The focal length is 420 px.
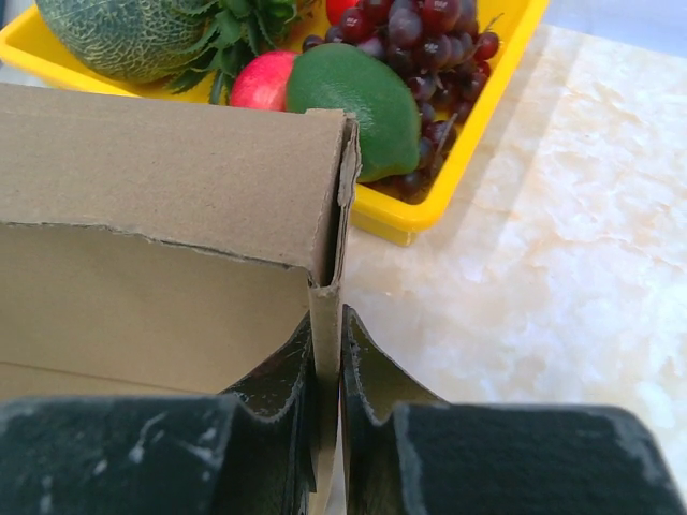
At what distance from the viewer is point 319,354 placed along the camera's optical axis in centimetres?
9.5

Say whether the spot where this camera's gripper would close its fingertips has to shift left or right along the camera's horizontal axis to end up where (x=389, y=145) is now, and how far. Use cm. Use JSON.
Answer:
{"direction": "right", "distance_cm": 2.7}

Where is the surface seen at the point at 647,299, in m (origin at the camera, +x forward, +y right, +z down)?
(0.263, 0.193, 0.025)

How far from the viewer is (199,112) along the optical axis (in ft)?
0.38

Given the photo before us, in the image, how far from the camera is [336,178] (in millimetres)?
101

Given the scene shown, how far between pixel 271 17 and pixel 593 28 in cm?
28.0

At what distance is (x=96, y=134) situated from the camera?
104 mm

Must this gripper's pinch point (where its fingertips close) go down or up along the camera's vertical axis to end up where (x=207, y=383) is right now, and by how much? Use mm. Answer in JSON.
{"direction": "down", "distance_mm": 43}

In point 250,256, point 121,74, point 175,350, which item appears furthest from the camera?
point 121,74

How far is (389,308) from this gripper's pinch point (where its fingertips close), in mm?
129

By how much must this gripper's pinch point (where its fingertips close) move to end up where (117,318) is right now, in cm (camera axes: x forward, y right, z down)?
(3.4, -9.5, 0.5)

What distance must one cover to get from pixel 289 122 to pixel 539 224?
0.24 m

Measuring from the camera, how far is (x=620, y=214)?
0.29 meters

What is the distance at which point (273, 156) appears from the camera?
99 mm

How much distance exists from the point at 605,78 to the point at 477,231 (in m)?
0.18

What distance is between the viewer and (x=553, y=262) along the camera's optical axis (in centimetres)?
27.9

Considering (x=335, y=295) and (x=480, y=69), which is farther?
(x=480, y=69)

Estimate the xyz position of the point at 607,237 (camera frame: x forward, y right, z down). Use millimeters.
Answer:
(284, 179, -16)

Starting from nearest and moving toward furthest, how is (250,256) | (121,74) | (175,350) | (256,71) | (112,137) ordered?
(250,256) → (112,137) → (175,350) → (256,71) → (121,74)

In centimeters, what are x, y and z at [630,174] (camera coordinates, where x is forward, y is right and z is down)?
(30.3, 20.9, -6.3)

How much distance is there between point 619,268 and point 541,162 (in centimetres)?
9.4

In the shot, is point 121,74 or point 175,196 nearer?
point 175,196

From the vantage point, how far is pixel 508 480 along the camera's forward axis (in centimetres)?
3.0

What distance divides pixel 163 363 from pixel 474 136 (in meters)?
0.21

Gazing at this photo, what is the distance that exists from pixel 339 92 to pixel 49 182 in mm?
151

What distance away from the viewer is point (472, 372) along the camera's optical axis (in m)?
0.25

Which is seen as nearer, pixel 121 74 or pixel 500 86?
pixel 500 86
